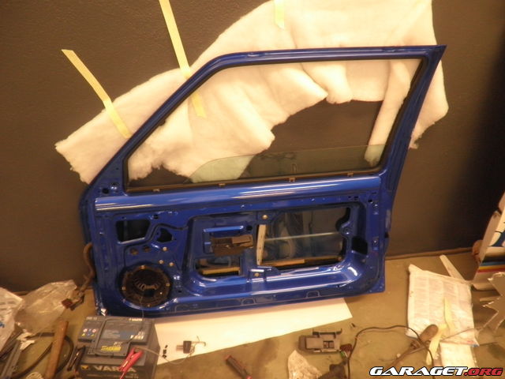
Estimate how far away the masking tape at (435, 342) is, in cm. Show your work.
Opposite edges: (441, 325), (429, 365)
True span ~ 16.6 cm
Apparent span = sqrt((441 - 429)**2 + (365 - 325)**2) = 42 px
Focal length ~ 380 px
Distance from the camera = focal length * true span / apparent span = 380 * 16.6 / 42 = 150.2 cm
